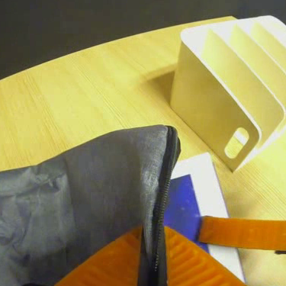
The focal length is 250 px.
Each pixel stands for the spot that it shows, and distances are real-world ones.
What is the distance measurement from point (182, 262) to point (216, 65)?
0.442 m

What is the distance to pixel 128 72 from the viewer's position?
1.944 feet

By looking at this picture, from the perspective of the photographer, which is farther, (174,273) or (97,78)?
(97,78)

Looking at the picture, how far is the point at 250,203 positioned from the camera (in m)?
0.417

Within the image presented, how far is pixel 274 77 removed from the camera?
429 mm

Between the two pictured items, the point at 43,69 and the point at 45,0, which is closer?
the point at 45,0

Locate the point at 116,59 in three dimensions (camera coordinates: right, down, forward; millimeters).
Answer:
(-74, -257, 622)

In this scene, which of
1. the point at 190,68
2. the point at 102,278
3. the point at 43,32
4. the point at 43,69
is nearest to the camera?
the point at 102,278

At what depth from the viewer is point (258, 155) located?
0.481 m

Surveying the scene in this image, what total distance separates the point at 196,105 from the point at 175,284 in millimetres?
406

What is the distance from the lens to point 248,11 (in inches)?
32.88

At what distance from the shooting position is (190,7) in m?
0.679

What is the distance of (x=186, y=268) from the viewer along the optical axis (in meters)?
0.097

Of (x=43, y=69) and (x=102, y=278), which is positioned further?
(x=43, y=69)

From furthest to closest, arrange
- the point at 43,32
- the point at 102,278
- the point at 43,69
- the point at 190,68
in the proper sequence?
the point at 43,69 → the point at 43,32 → the point at 190,68 → the point at 102,278

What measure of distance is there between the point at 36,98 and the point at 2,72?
5.63 inches

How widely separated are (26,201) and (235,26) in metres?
0.566

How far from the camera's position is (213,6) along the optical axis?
72.6 centimetres

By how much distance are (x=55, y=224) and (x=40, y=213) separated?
3.3cm

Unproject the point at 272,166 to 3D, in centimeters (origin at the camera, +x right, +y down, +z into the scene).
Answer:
(27.6, 6.0, 46.6)

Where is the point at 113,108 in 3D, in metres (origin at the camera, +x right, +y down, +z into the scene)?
(-0.065, -0.086, 0.523)

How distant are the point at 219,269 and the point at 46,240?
1.019 ft

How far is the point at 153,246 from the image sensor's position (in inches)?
4.67
